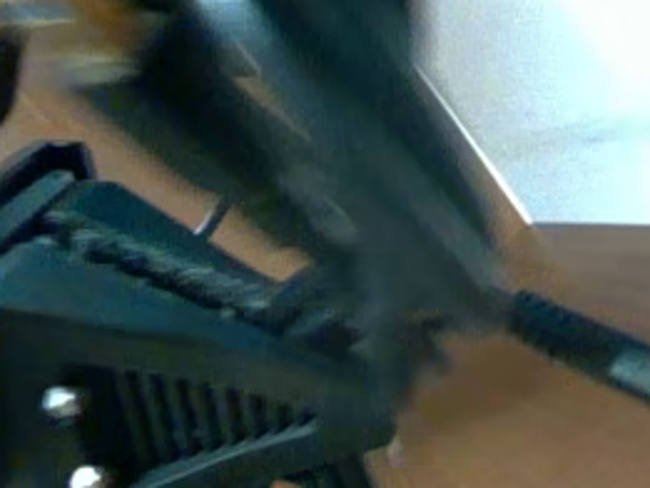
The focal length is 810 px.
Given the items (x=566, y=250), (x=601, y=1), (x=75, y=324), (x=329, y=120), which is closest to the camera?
(x=329, y=120)

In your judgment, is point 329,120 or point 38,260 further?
point 38,260

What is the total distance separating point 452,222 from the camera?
11.7 cm

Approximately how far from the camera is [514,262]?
3.554 feet

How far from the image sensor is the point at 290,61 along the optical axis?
0.10 meters

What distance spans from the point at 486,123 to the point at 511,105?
0.09 meters

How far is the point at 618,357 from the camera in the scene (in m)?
0.13

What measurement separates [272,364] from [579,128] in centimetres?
81.8

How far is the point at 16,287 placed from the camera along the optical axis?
14.8 centimetres

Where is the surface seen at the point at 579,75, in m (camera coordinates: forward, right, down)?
(0.832, 0.266, -0.176)

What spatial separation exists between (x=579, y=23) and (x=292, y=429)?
712mm

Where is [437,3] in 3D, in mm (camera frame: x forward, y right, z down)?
(969, 135, -287)

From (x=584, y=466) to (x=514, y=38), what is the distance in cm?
47.3

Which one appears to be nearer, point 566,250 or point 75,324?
point 75,324

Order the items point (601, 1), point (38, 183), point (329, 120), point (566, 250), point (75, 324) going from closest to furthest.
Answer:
point (329, 120)
point (75, 324)
point (38, 183)
point (601, 1)
point (566, 250)

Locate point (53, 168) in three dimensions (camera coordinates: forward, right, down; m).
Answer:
(0.200, -0.064, -0.018)

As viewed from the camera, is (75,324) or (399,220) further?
(75,324)

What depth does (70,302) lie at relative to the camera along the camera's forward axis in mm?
148

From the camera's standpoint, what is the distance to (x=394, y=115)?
0.11 m

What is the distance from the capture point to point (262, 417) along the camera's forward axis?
0.519 feet

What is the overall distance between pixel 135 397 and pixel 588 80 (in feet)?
2.48

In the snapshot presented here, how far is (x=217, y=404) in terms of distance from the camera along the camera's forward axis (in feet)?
0.51

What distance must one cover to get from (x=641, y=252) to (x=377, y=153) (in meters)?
0.83
